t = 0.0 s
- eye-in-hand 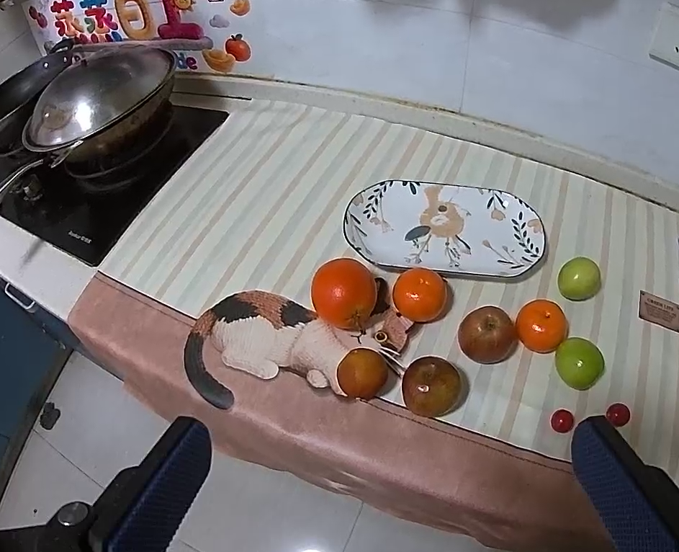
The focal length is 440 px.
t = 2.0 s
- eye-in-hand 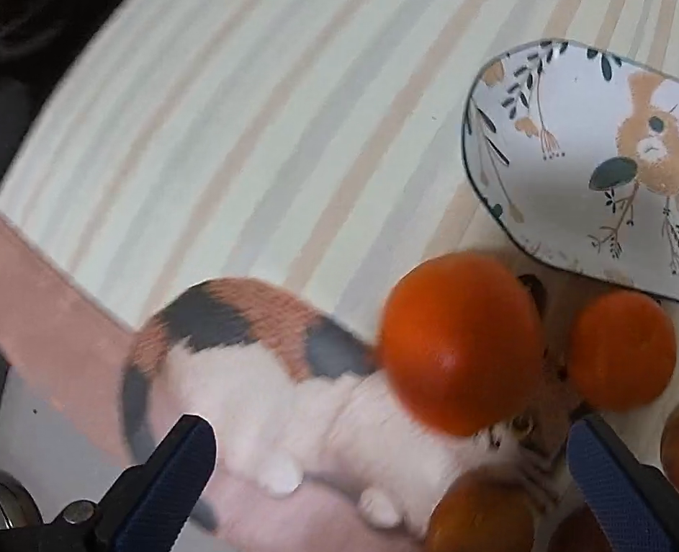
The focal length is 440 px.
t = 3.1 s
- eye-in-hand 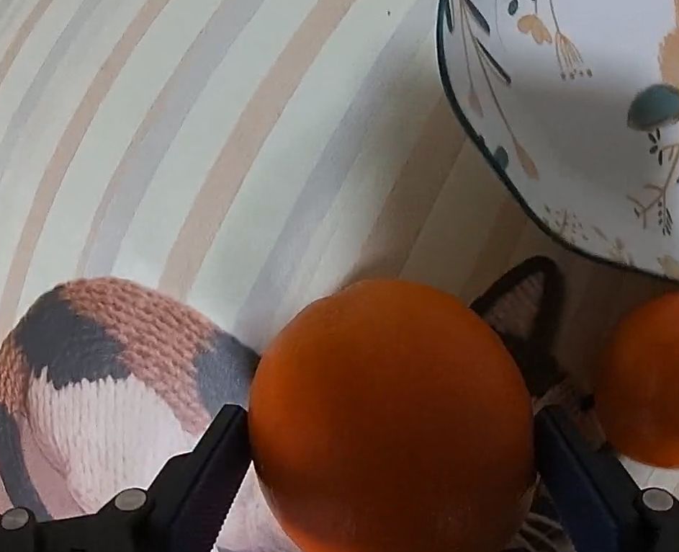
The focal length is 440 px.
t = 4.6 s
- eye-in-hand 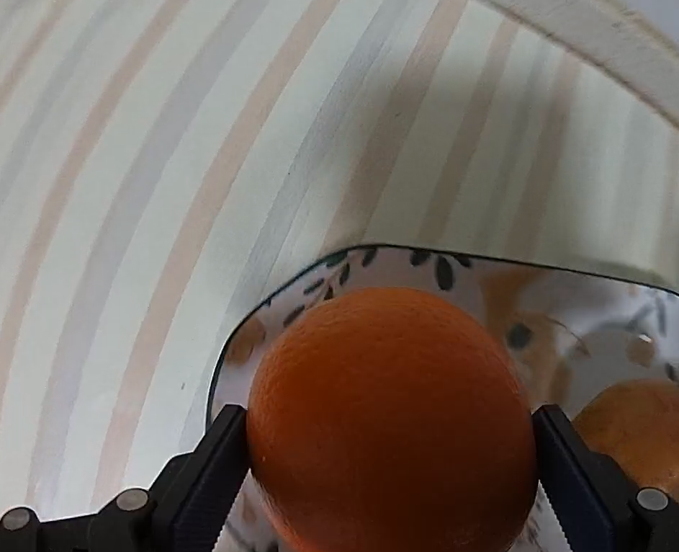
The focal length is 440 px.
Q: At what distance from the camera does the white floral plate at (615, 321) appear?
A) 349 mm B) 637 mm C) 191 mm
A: C
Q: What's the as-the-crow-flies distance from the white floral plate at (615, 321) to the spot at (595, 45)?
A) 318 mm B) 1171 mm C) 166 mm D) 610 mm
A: C
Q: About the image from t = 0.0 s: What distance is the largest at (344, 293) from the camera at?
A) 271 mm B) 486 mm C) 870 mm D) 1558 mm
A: B
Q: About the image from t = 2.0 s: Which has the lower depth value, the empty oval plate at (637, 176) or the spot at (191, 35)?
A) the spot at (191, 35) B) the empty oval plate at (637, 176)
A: B
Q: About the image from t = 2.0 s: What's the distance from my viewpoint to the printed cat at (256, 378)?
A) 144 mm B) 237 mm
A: B
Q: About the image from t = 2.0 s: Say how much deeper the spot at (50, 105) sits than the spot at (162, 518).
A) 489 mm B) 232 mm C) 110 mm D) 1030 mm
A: B
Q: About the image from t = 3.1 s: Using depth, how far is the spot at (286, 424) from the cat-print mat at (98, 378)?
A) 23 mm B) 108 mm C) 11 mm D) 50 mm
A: B
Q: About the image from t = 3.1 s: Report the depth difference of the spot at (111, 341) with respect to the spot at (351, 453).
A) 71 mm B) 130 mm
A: A
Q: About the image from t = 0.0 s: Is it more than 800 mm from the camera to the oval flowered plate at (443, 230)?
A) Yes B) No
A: B
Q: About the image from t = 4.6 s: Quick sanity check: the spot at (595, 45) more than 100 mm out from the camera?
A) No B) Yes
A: B
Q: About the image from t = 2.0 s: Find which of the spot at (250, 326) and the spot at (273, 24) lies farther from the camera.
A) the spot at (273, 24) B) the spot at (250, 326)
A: A
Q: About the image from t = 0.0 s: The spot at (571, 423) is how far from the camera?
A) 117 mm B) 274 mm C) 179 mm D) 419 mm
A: D
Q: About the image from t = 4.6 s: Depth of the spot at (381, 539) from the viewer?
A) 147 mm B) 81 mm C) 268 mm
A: B
